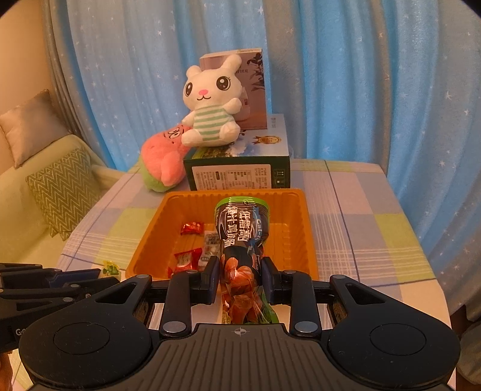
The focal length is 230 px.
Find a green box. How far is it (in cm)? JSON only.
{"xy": [256, 162], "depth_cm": 40.5}
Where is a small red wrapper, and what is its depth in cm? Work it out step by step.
Location: (192, 227)
Opposite edges: (181, 228), (203, 227)
Span in pixels = √((203 - 181)² + (228 - 227)²) = 22 px
True span ≈ 4.3 cm
Distance = focal length × true span / span in pixels = 230 × 4.3 / 22 = 45.0 cm
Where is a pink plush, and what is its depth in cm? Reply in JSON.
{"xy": [162, 152], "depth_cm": 51.1}
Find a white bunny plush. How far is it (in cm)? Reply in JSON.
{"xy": [212, 93], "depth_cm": 37.5}
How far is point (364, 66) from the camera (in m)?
0.45
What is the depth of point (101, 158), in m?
1.28
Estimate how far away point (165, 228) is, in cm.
40.8
